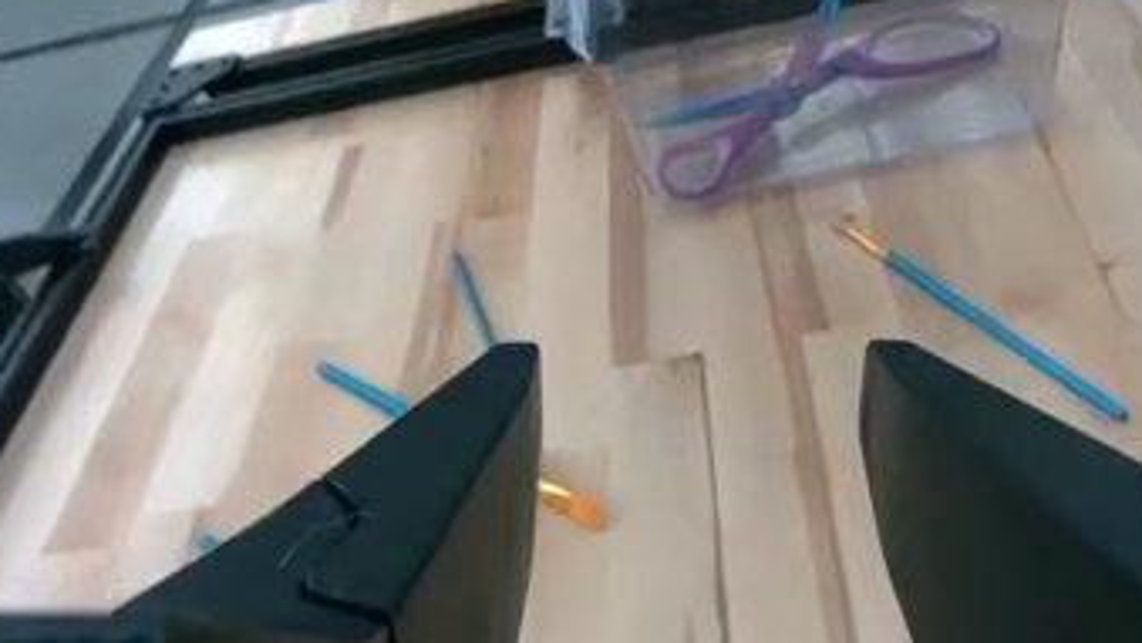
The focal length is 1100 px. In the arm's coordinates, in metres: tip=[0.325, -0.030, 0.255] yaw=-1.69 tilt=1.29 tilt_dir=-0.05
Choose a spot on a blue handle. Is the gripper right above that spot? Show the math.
Blue handle: pixel (907, 267)
Going straight down, the gripper lands: below the image
Error right in the image ≈ 0.067 m
Error up in the image ≈ 0.306 m
Image right, in the arm's axes = (cos(yaw), sin(yaw)) = (cos(-1.69), sin(-1.69)) = (-0.119, -0.993)
Image up, in the arm's axes = (-sin(yaw), cos(yaw)) = (0.993, -0.119)
Move = error right * image right + error up * image up = 0.067 * (-0.119, -0.993) + 0.306 * (0.993, -0.119) = (0.296, -0.103) m
New position = tip + move = (0.325, -0.030) + (0.296, -0.103) = (0.621, -0.133) m
Length of the move = sqrt(0.296^2 + (-0.103)^2) = 0.313 m
Lined up (within 0.02 m)? 0.313 >= 0.02, so no
